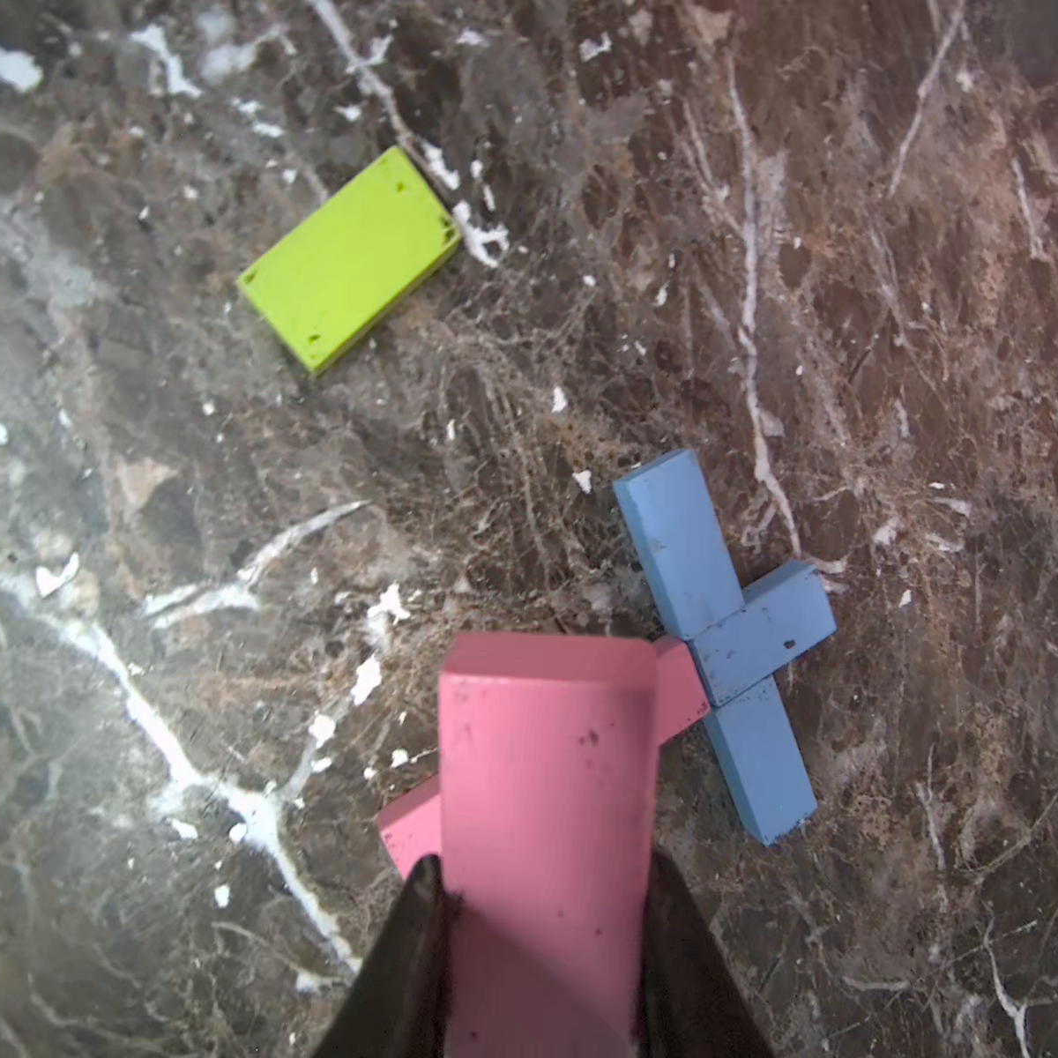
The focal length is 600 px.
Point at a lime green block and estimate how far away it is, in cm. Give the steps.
Location: (376, 240)
Edge pixels: (274, 328), (433, 193)
Size in pixels = √((433 - 274)² + (328 - 193)²) = 209 px
Physical size ≈ 6.0 cm
Distance = focal length × physical size / size in pixels = 600 × 6.0 / 209 = 17.2 cm
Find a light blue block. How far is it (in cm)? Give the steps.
Location: (757, 751)
Edge pixels: (737, 698), (788, 832)
Size in pixels = √((788 - 737)² + (832 - 698)²) = 143 px
Physical size ≈ 5.9 cm
Distance = focal length × physical size / size in pixels = 600 × 5.9 / 143 = 24.8 cm
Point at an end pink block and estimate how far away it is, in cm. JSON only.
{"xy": [411, 821], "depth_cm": 19.1}
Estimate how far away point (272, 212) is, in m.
0.178
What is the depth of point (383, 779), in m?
0.202
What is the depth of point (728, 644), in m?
0.223
